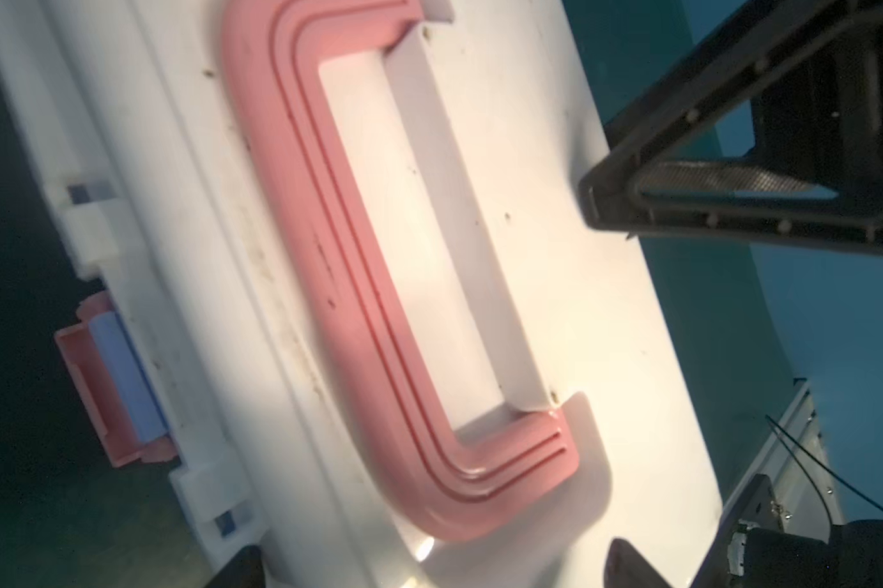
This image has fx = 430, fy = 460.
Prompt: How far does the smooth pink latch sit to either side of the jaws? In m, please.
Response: 0.024 meters to the left

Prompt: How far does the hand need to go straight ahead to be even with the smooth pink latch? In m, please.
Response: approx. 0.041 meters

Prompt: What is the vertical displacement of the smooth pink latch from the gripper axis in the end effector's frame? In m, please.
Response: 0.098 meters up

